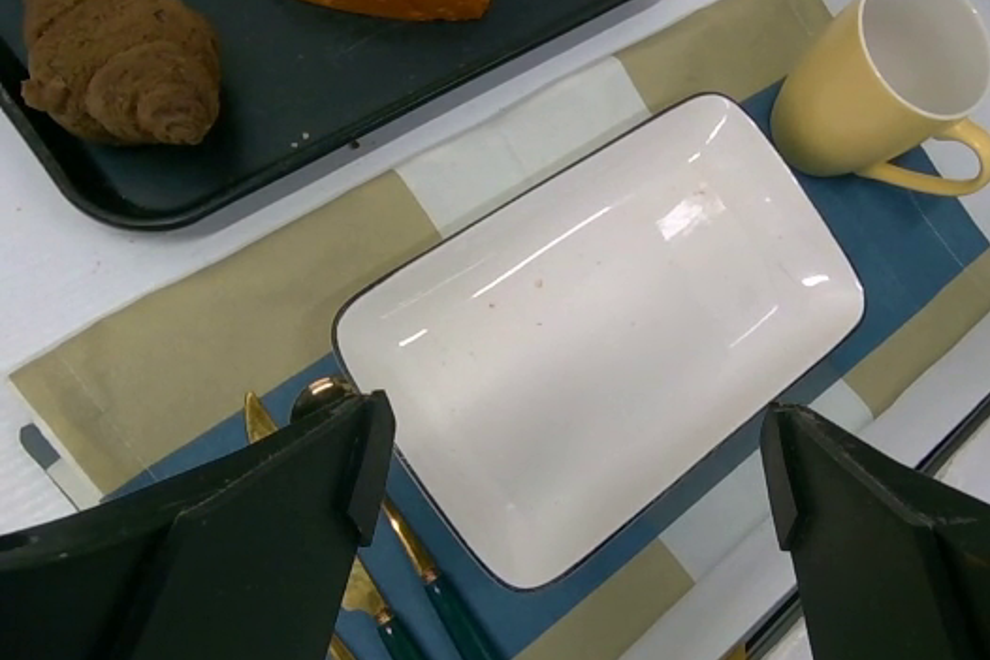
Query: If the yellow cup were moved to the other side of the brown croissant, which way would it travel in the picture, right or left?
Result: Left
Query: Sliding the brown croissant straight sideways in the image until it meets the yellow cup, which direction would it travel: right or left?
Result: Right
